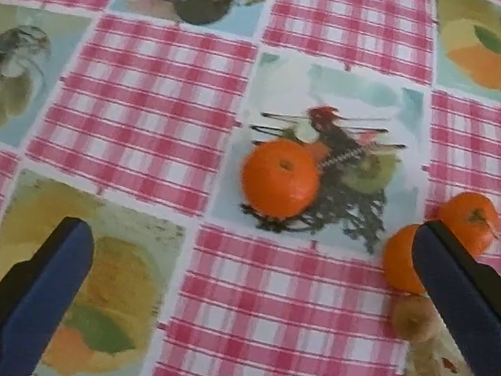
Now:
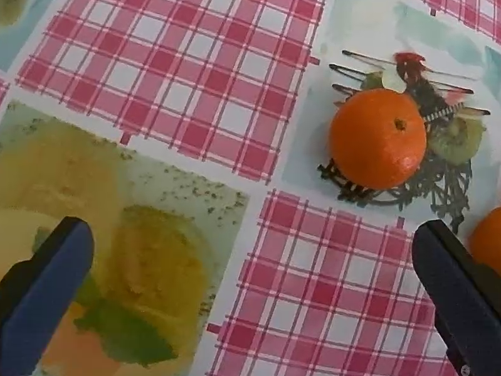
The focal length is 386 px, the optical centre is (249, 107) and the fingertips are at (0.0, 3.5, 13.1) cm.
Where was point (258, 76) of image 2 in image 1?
[194, 141]
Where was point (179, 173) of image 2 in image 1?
[136, 214]
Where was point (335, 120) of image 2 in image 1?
[244, 167]
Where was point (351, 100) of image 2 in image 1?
[253, 151]
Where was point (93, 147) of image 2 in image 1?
[78, 198]
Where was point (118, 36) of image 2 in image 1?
[94, 119]
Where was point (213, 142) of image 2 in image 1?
[160, 191]
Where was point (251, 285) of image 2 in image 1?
[190, 294]
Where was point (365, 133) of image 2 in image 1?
[259, 175]
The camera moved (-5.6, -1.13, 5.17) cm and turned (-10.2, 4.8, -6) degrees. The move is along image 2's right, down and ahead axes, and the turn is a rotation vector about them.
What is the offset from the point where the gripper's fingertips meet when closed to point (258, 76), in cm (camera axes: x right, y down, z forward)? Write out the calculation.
Same point in image 1: (194, 141)
Lens distortion: small
With the camera's turn undone = (194, 141) rotated by (10.2, -4.8, 6) degrees = (161, 64)
Disparity in x = 161 - 258 = -97 px
Pixels from centre = 161 - 249 = -88 px
Depth = (focal length × move right - pixels from centre × move ahead) / disparity = (386 × (-5.6) - (-88) × 5.17) / (-97) = (-2161.6 - (-454.96)) / (-97) = -1706.64 / (-97) = 17.6 cm
Right of the camera = (x - centre x) × depth / focal length = (258 - 249) × 17.6 / 386 = 0.4 cm
Down from the camera = (y - centre y) × depth / focal length = (76 - 107) × 17.6 / 386 = -1.4 cm
Offset = (right, down, depth) - fingertips = (0.4, -1.4, 17.6) - (0.0, 3.5, 13.1) = (0.4, -4.9, 4.5) cm
Between the fingers? no
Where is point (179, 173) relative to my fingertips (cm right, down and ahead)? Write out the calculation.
Same point in image 1: (136, 214)
Lens distortion: too large to triangulate
Depth ≈ 15.1 cm
Right of the camera = (x - centre x) × depth / focal length = (179 - 249) × 15.1 / 386 = -2.7 cm
Down from the camera = (y - centre y) × depth / focal length = (173 - 107) × 15.1 / 386 = 2.6 cm
Offset = (right, down, depth) - fingertips = (-2.7, 2.6, 15.1) - (0.0, 3.5, 13.1) = (-2.7, -0.9, 2.0) cm
Between the fingers? no
